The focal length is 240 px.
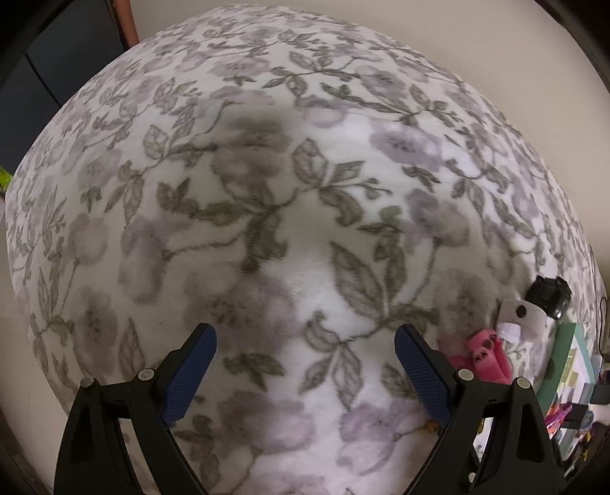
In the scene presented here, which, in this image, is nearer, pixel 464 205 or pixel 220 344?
pixel 220 344

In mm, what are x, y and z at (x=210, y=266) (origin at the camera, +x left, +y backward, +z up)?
(61, -143, -3)

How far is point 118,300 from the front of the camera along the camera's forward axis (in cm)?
13.2

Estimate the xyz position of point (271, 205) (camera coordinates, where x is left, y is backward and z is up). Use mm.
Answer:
(22, -156, 38)

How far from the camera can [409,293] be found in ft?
0.49

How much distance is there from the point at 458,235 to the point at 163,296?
22.9 cm

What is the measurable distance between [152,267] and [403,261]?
0.579 ft

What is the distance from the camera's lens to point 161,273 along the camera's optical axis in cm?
13.9

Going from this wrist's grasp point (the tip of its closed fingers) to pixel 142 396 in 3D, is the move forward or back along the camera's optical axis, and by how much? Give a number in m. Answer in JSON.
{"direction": "back", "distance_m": 0.077}

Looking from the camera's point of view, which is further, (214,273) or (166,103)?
(166,103)

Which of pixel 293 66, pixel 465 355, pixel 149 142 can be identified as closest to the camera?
pixel 465 355

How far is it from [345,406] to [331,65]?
33.7 cm

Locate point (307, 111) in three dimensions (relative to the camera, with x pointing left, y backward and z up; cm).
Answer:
(-0.3, -17.0, 12.8)

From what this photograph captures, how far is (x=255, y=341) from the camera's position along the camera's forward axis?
0.444 feet

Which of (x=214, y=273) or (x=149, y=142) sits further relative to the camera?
(x=149, y=142)

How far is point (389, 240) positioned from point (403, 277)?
0.092 ft

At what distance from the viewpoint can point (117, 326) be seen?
127 mm

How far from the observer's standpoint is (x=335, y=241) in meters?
0.15

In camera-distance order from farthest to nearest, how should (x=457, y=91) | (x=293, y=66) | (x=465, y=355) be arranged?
1. (x=457, y=91)
2. (x=293, y=66)
3. (x=465, y=355)

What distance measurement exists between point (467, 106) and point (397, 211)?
0.25 meters

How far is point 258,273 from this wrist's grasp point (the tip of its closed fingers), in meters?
0.04

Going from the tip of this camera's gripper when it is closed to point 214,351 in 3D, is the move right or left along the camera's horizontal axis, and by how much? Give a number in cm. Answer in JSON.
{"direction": "left", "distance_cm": 4.6}

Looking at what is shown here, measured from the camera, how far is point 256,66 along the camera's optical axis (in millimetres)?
197

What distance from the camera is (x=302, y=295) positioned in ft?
0.47

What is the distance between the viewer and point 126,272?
13.7 centimetres

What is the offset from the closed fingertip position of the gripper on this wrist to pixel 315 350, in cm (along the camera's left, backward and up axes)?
(-0.7, -0.7, -2.0)

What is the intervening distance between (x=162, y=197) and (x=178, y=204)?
0.060ft
